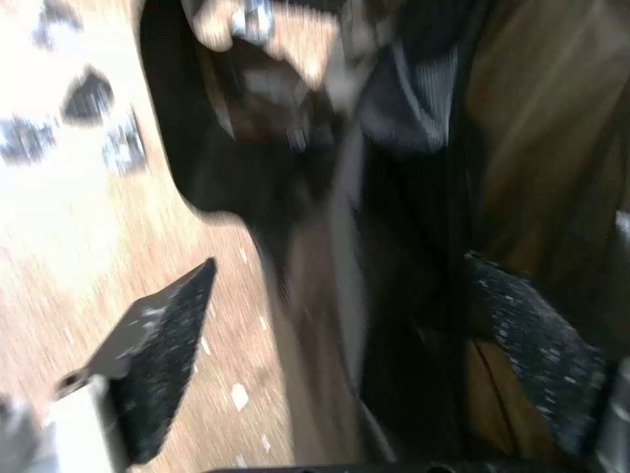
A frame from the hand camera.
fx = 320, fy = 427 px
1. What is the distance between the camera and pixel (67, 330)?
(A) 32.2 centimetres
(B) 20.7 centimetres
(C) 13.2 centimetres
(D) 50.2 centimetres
(A)
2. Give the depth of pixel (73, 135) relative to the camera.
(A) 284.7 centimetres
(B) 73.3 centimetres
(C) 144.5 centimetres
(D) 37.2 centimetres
(D)
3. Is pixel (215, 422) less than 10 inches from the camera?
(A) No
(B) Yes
(A)
